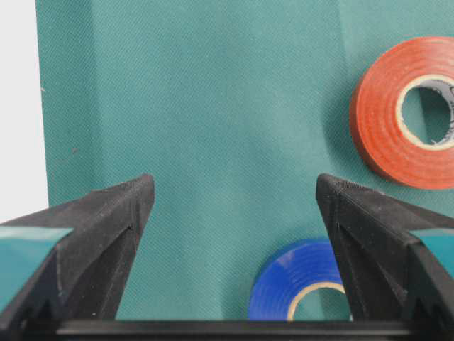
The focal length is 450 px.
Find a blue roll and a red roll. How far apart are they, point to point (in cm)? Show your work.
Blue roll: at (284, 284), depth ≈ 21.3 cm
Red roll: at (384, 121), depth ≈ 21.5 cm
Difference across the image ≈ 9.1 cm
Depth difference = 21.5 - 21.3 = 0.2 cm
Distance = √(difference across the image² + depth difference²) = √(9.1² + 0.2²) = 9.1 cm
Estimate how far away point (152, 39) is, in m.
0.239
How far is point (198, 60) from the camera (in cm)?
23.8
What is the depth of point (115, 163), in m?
0.237
